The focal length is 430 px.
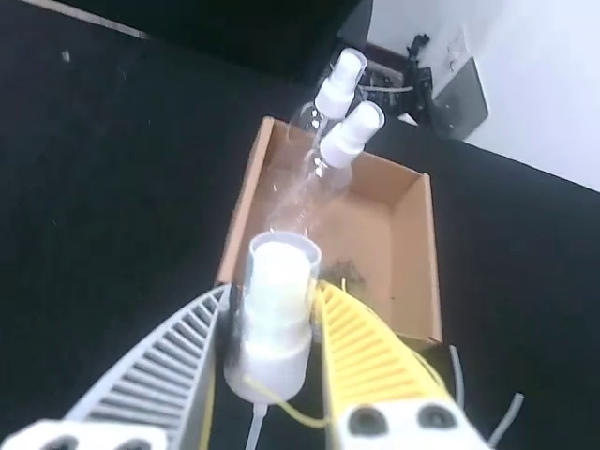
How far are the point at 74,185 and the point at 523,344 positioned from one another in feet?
1.33

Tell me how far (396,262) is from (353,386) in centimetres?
29.2

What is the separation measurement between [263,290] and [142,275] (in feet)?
0.68

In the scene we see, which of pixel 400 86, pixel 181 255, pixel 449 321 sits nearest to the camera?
pixel 181 255

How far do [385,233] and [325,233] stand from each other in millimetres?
62

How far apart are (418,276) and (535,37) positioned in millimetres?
1065

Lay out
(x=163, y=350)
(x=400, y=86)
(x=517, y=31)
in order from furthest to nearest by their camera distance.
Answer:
(x=400, y=86)
(x=517, y=31)
(x=163, y=350)

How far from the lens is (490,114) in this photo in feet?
4.10

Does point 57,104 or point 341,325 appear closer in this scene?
point 341,325

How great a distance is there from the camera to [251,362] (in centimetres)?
12.0

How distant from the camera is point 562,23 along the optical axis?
1.01 meters

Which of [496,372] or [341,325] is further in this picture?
[496,372]

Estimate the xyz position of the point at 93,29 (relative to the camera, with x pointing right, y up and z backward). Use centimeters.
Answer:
(-18.0, 17.4, -39.1)

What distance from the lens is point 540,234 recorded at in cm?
48.2

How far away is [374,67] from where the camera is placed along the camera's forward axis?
66.72 inches

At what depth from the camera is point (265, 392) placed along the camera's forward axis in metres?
0.12

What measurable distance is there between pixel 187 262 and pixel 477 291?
27.2 cm

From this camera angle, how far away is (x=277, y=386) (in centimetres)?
12.2

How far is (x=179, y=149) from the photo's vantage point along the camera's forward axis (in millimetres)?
360

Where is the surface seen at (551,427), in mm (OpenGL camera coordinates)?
(221, -175, -358)

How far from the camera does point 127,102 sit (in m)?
0.36

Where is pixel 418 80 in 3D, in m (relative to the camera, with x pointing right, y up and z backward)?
(0.488, 0.531, -1.625)
